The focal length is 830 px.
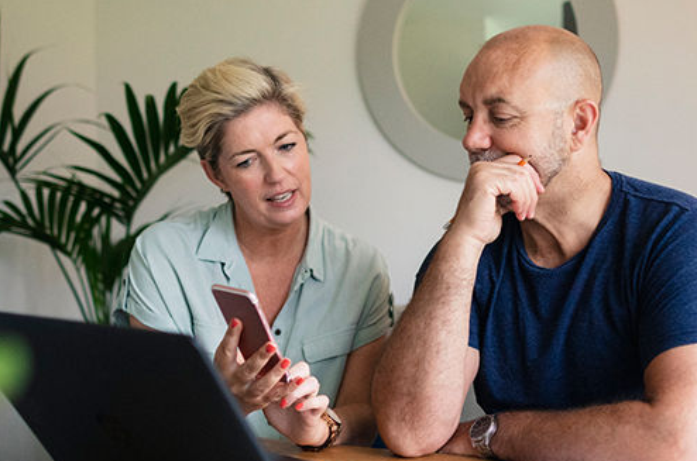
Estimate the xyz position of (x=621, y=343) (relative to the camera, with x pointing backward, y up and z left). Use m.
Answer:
(-1.34, -0.19, -0.45)

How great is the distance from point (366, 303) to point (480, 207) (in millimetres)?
484

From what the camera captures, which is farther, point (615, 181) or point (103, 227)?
point (103, 227)

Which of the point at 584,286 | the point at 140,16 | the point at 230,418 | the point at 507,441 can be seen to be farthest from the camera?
the point at 140,16

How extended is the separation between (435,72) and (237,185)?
3.88 feet

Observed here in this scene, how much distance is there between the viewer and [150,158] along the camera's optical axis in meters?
2.71

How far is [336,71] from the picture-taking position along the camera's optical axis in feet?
9.46

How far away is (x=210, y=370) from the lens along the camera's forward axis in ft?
2.05

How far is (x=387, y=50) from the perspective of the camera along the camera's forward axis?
278 centimetres

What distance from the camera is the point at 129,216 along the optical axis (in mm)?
2691

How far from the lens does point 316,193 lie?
2.90 metres

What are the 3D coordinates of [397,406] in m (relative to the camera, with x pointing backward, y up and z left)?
(-1.25, -0.27, -0.07)

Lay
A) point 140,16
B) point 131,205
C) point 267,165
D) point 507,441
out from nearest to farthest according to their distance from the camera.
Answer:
1. point 507,441
2. point 267,165
3. point 131,205
4. point 140,16

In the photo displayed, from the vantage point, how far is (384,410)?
1.27m

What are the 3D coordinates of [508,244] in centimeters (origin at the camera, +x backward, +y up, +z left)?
(-151, -3, -30)

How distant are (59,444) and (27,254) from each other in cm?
225

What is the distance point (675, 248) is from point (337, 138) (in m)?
1.73

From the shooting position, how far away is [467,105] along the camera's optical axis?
1.49m

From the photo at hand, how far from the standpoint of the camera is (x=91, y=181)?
10.5 feet

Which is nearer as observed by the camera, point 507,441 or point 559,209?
point 507,441

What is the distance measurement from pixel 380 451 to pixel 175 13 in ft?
7.61

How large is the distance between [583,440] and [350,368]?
75 centimetres
